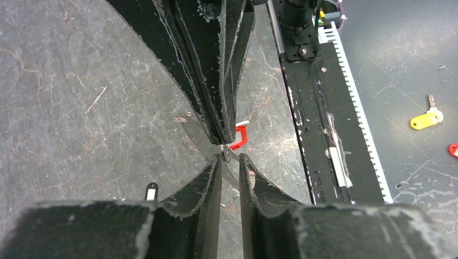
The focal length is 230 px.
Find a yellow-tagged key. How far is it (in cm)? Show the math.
Location: (426, 120)
Edges: (411, 126), (437, 116)
Span in pixels = √((437 − 411)² + (126 − 116)²) = 28 px
Real span ≈ 4.7 cm
Distance = focal length × real span / span in pixels = 230 × 4.7 / 28 = 38.6 cm
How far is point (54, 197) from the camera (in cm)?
43.4
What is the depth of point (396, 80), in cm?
44.5
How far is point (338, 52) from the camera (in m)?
0.47
